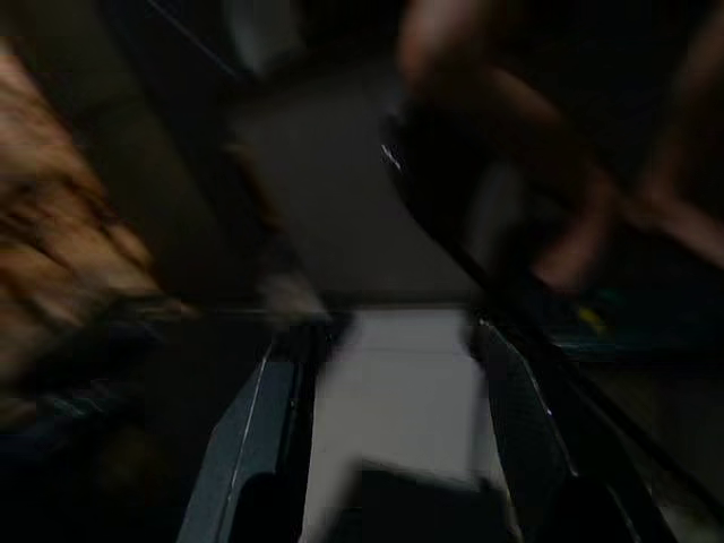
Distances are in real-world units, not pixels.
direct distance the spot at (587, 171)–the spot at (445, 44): 320 millimetres
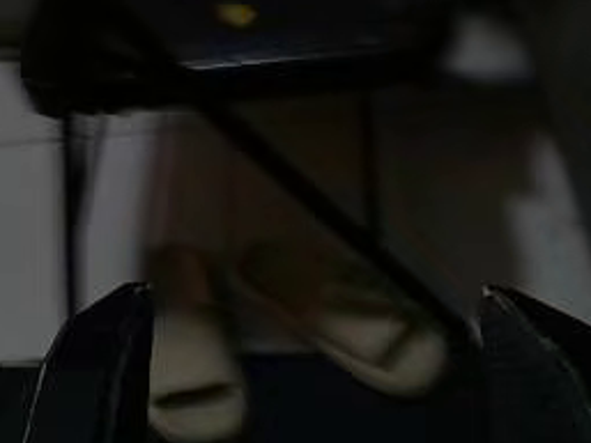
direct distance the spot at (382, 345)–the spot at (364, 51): 302 millimetres
